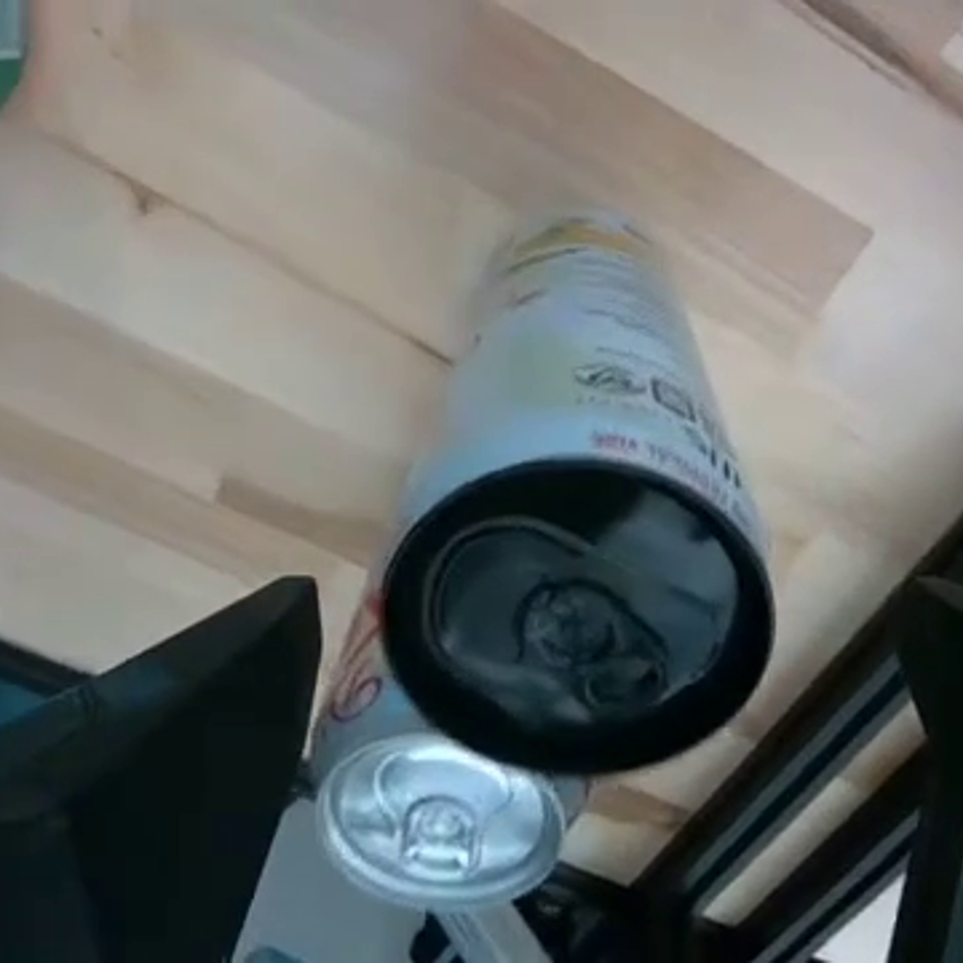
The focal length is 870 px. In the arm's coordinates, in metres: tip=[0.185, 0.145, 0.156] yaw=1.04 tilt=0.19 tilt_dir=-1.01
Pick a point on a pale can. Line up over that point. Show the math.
Pale can: pixel (555, 399)
Spot straight below the gripper: (632, 567)
Error right in the picture ≈ -0.012 m
Error up in the picture ≈ 0.018 m
Picture right, in the arm's axes = (cos(yaw), sin(yaw)) = (cos(1.04), sin(1.04)) = (0.506, 0.862)
Picture up, in the arm's axes = (-sin(yaw), cos(yaw)) = (-0.862, 0.506)
Move = error right × picture right + error up × picture up = -0.012 × (0.506, 0.862) + 0.018 × (-0.862, 0.506) = (-0.022, -0.001) m
Goal = tip + move = (0.185, 0.145) + (-0.022, -0.001) = (0.163, 0.144) m
Length of the move = √((-0.022)² + (-0.001)²) = 0.022 m
Lined up already (within 0.02 m)? 0.022 ≥ 0.02, so no
